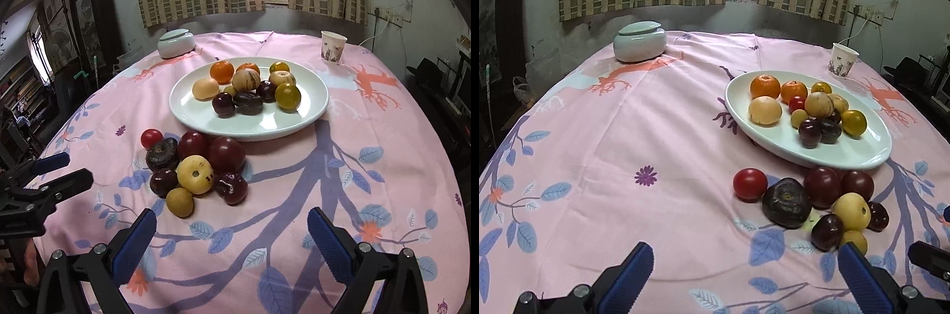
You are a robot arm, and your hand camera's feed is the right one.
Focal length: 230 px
Prompt: How much is the width of the dark brown fruit seen at [786, 202]? [cm] Tell me briefly.
Response: I'd put it at 4.4 cm.

Prompt: Please compare the dark brown fruit seen at [786, 202] and the pale green lidded jar seen at [640, 41] and say which is nearer to the camera. Tell me briefly.
Response: The dark brown fruit sits closer.

Prompt: In this image, is the red tomato seen at [749, 184] narrower than 5 cm? (yes/no)
Response: yes

